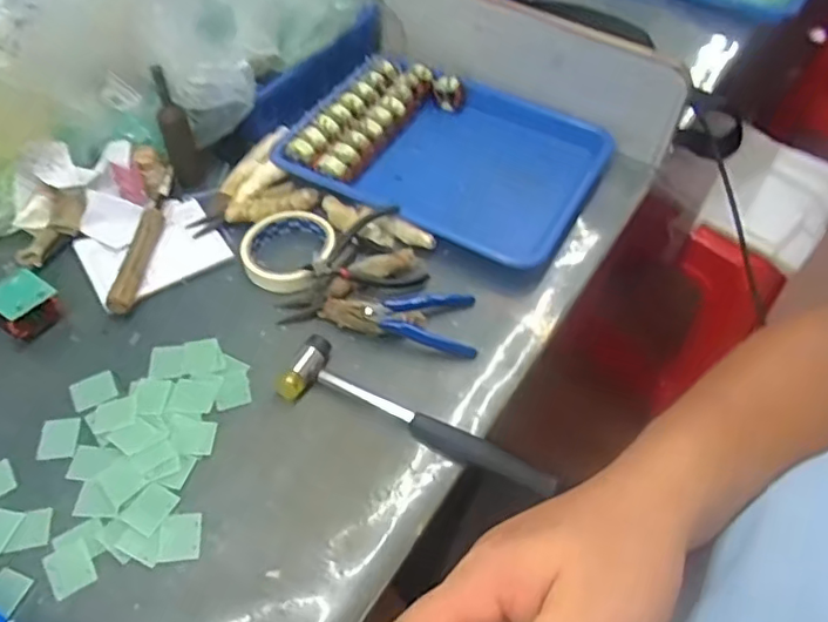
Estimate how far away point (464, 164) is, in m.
0.72
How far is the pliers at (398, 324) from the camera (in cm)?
61.4
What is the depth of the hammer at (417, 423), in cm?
55.9
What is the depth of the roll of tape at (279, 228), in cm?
66.4
